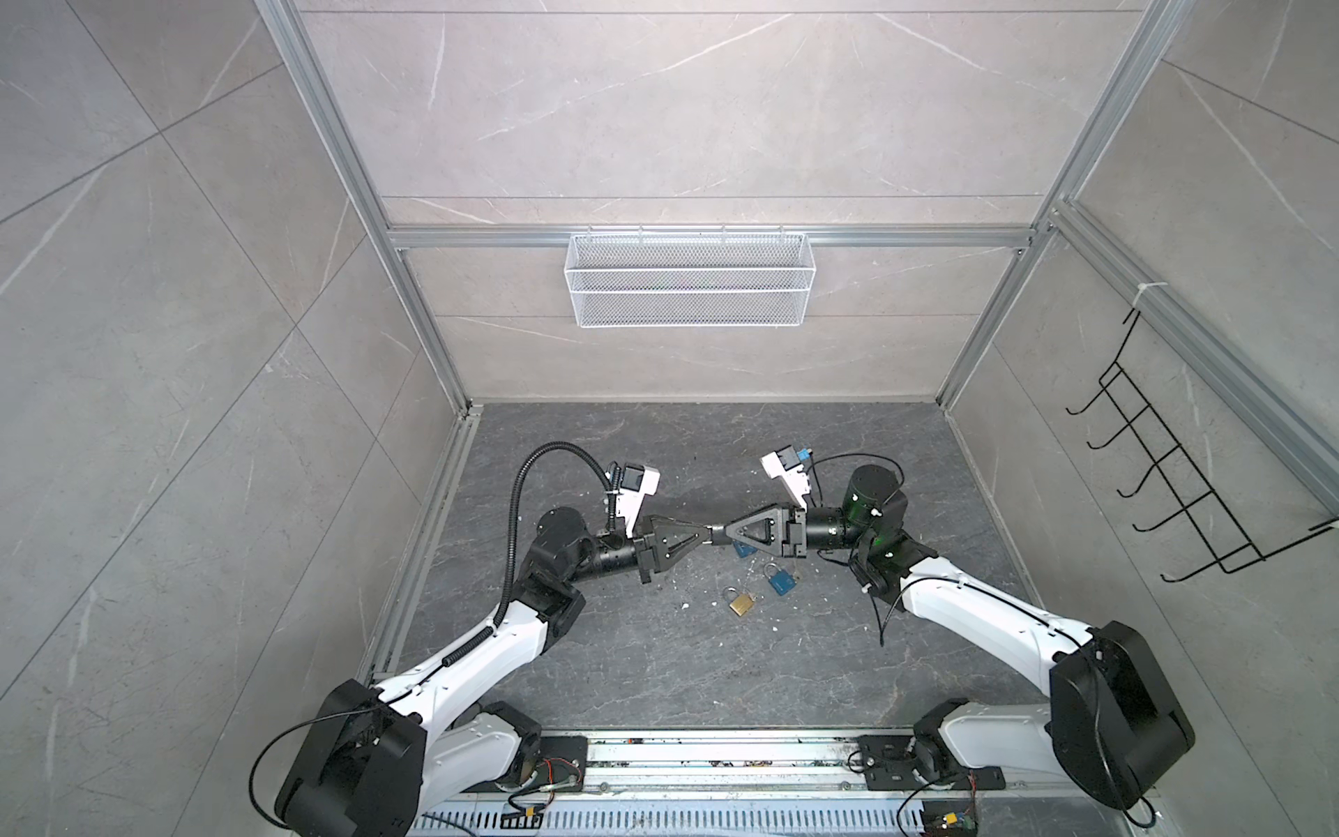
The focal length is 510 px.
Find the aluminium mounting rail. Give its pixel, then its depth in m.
(628, 764), 0.764 m
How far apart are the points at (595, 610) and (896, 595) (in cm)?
51.8
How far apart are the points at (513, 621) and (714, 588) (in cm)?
44.7
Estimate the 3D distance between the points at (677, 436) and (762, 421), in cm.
20.5
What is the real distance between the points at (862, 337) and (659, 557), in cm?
74.5
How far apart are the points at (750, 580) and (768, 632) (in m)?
0.099
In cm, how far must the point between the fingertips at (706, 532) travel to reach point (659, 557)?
7.5
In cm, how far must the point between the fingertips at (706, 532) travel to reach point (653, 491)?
10.1
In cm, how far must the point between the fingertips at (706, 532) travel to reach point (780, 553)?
10.3
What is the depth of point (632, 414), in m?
1.212
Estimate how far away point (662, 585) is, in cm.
93.5
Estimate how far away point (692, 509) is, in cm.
103.9
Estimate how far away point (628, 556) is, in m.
0.653
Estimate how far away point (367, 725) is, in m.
0.451
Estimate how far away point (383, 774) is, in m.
0.400
